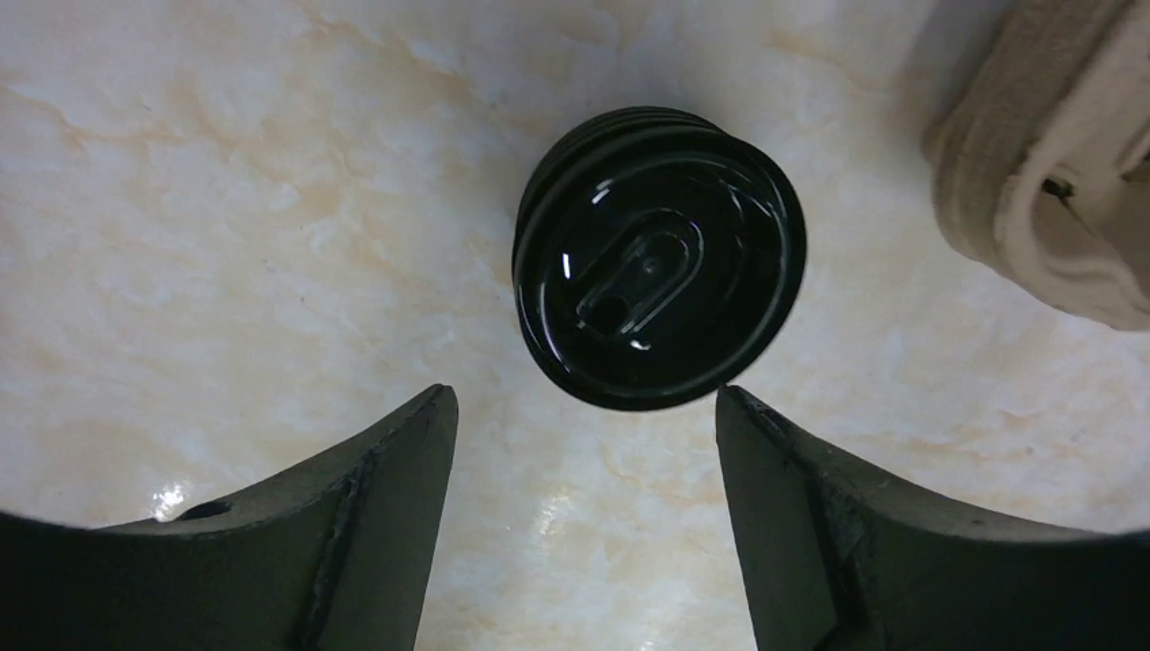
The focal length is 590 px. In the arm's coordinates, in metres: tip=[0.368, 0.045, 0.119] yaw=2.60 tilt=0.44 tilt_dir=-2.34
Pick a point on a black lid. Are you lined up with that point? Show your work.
Black lid: pixel (661, 254)
Spot straight below the gripper: (572, 340)
Offset right in the picture ~ 0.029 m
Offset up in the picture ~ 0.022 m
Picture right, in the arm's axes = (cos(yaw), sin(yaw)) = (cos(2.60), sin(2.60)) = (-0.857, 0.516)
Picture up, in the arm's axes = (-sin(yaw), cos(yaw)) = (-0.516, -0.857)
Move = offset right * picture right + offset up * picture up = 0.029 * (-0.857, 0.516) + 0.022 * (-0.516, -0.857) = (-0.036, -0.004) m
Target = tip + move = (0.368, 0.045) + (-0.036, -0.004) = (0.332, 0.041) m
Length of the move = sqrt((-0.036)**2 + (-0.004)**2) = 0.036 m
Lined up (within 0.02 m)? 0.036 >= 0.02, so no
